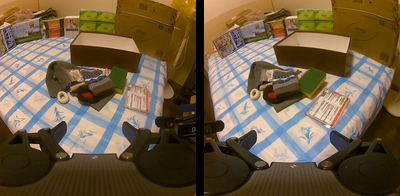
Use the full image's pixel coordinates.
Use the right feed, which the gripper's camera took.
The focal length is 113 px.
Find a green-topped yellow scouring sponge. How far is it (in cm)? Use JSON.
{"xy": [312, 82], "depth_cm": 39.3}
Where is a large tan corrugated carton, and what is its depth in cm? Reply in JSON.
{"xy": [366, 30], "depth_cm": 41.1}
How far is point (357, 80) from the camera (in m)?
0.421
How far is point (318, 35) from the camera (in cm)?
56.8
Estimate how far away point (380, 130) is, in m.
0.724
